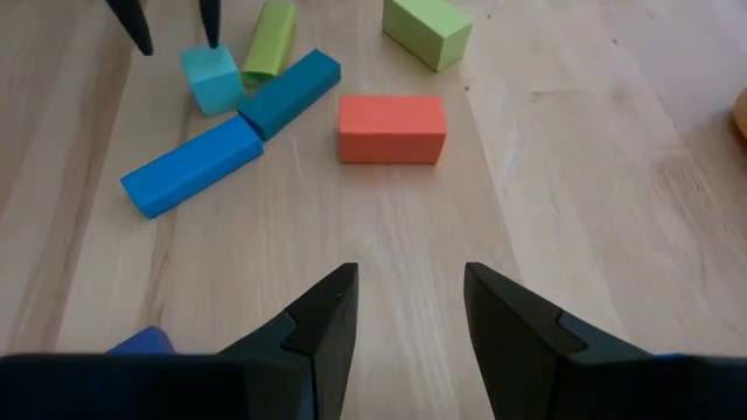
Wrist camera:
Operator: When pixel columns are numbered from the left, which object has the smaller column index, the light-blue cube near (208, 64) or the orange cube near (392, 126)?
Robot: the light-blue cube
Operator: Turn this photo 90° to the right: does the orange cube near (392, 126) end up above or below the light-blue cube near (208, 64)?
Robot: below
